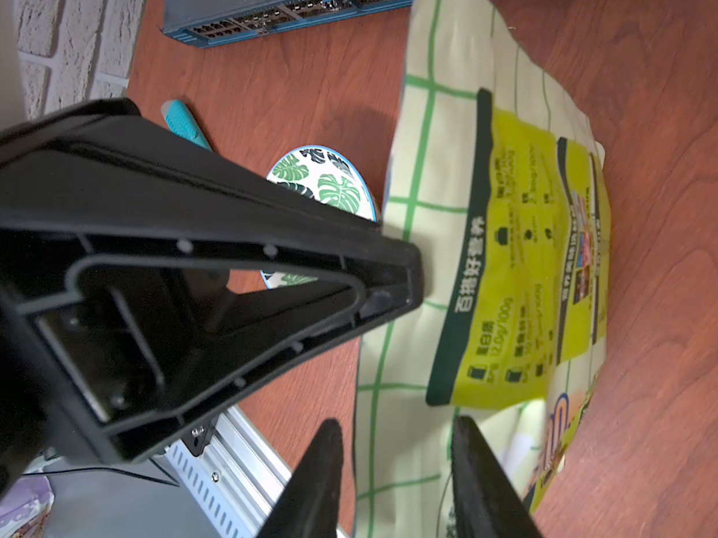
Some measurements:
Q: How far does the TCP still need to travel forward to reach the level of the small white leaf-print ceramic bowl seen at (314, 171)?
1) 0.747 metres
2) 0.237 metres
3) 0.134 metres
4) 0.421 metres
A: 2
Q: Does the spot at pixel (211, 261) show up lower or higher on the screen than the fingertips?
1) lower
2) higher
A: 2
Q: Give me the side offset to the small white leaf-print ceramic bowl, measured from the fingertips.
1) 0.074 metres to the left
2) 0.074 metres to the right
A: 1
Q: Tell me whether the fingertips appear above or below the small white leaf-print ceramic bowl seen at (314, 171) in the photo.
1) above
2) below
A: 2
